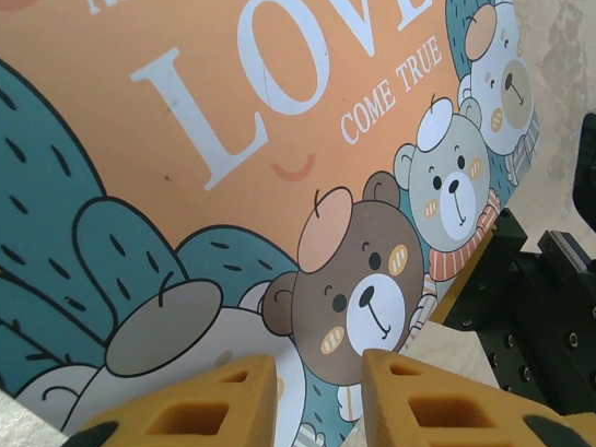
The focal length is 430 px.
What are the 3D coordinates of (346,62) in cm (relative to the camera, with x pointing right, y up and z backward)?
(1.1, 3.6, -9.5)

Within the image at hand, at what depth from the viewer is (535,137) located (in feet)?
0.54

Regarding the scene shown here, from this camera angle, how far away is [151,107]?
0.07m

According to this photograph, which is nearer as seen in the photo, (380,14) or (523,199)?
(380,14)

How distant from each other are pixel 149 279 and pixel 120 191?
0.02 metres

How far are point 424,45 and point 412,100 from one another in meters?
0.01

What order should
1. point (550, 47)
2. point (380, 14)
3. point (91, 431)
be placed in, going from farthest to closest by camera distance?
point (550, 47), point (380, 14), point (91, 431)

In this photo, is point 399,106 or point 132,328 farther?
point 399,106

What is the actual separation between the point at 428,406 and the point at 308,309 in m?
0.04

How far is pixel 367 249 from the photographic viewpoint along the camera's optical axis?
0.361 ft

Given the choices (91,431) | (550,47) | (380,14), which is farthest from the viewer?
(550,47)

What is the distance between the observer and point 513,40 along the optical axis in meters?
0.14

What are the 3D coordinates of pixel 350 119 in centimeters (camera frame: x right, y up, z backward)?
(1.2, 2.4, -9.8)

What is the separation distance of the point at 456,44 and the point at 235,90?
0.253 feet

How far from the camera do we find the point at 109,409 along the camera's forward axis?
74 mm

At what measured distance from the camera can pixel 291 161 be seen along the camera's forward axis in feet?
0.29

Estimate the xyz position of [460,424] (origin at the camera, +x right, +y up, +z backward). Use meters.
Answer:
(0.027, -0.034, -0.071)

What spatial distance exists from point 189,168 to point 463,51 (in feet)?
0.31

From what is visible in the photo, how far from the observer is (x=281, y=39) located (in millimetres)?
83

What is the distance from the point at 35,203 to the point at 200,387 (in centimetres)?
4.0

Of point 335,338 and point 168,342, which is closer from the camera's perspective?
point 168,342

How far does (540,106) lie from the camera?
326 mm

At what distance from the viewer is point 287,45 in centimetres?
8.4
